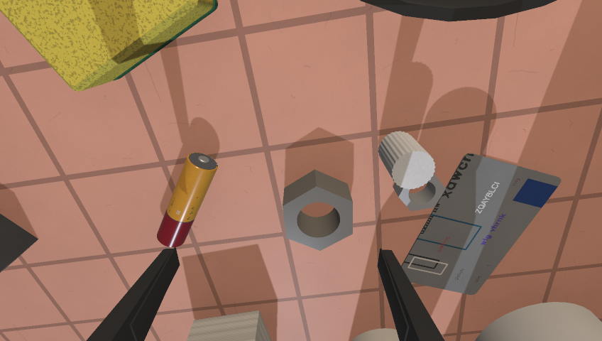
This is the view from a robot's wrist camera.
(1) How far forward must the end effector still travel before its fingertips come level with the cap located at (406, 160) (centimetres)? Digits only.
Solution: 1.0
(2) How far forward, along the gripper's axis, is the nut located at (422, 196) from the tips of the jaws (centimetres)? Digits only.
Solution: 3.0
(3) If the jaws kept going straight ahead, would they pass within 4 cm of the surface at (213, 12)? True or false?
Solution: false
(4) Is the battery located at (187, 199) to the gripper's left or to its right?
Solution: left
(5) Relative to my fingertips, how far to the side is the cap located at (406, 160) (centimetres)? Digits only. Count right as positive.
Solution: +5.2
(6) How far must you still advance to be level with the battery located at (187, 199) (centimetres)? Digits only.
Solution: 1.9
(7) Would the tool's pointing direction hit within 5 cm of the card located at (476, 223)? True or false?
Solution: false
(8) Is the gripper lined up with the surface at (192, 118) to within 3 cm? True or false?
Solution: false
